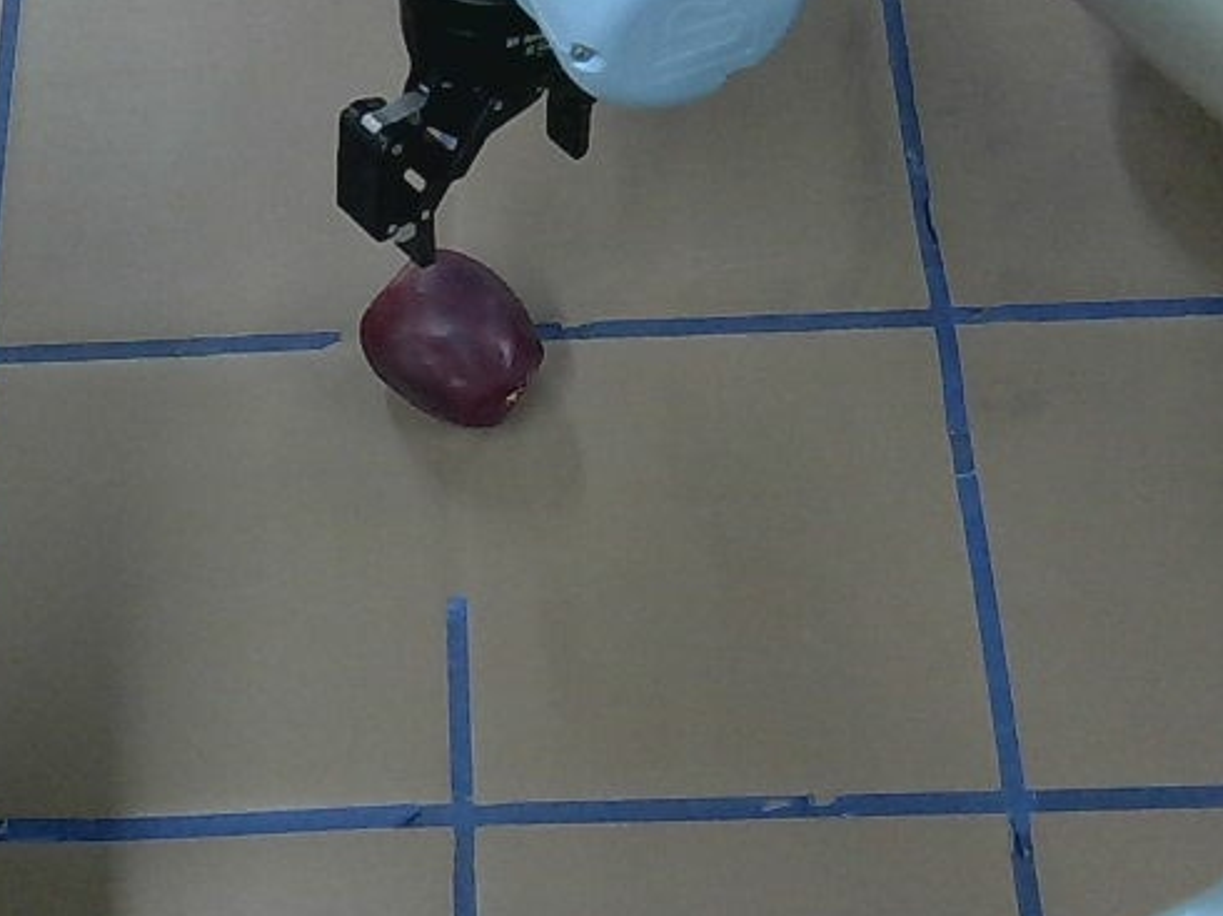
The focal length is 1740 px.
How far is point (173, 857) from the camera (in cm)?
78.5
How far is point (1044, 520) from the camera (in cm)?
83.2
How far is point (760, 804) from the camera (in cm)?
77.8
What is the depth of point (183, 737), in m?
0.806
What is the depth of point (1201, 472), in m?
0.832
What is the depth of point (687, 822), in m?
0.776
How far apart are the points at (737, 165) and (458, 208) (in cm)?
14.8
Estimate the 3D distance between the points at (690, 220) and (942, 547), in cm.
20.8
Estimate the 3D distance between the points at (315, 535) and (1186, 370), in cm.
43.6
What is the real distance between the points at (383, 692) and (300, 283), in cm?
21.9
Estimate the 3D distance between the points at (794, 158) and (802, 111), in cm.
3.1
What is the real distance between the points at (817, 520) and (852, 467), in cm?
3.3
